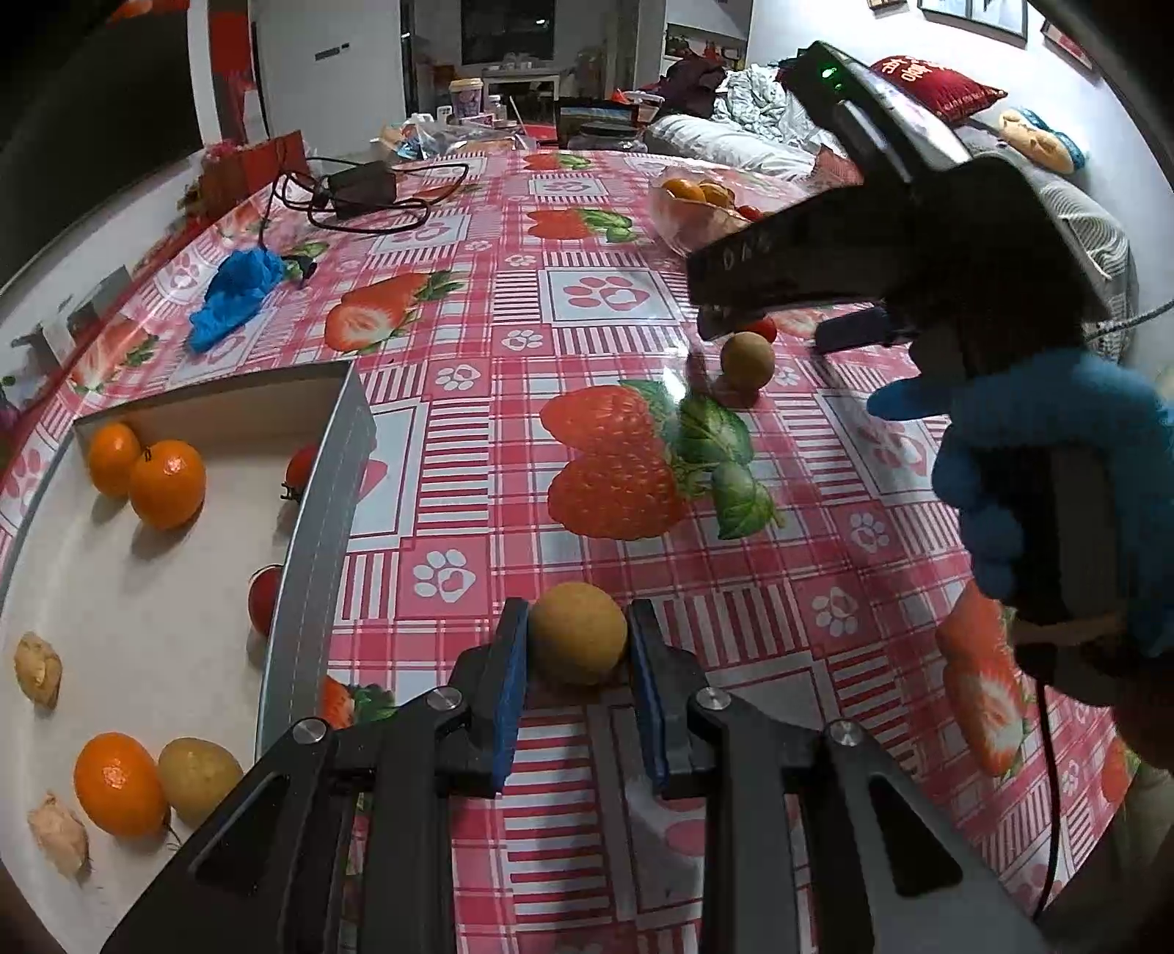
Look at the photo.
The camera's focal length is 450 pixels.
Can you tell me which is farther away, the round tan fruit near (578,641) or the counter near (514,309)? counter
width check, the round tan fruit near (578,641) vs 50 millimetres: is it wider
Return a boolean. False
Estimate depth: the white tray near (316,514). [mm] Digits only. 113
The counter near (514,309) and the white tray near (316,514): distance, in mm? Digits only. 156
